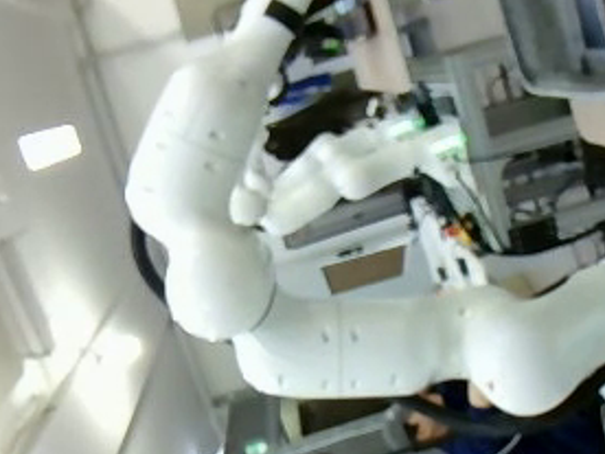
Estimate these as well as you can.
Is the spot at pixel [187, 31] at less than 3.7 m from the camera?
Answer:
No.
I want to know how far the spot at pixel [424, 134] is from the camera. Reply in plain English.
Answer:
Roughly 2.55 m.
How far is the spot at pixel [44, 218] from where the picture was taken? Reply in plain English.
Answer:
That's 4.41 m.
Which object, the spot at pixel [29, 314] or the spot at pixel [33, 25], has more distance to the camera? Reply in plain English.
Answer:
The spot at pixel [33, 25], I'd say.
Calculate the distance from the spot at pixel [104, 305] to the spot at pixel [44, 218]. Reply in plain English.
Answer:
Approximately 0.75 m.
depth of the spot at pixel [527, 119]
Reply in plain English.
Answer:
I'd estimate 2.44 m.
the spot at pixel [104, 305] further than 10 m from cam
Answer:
No.
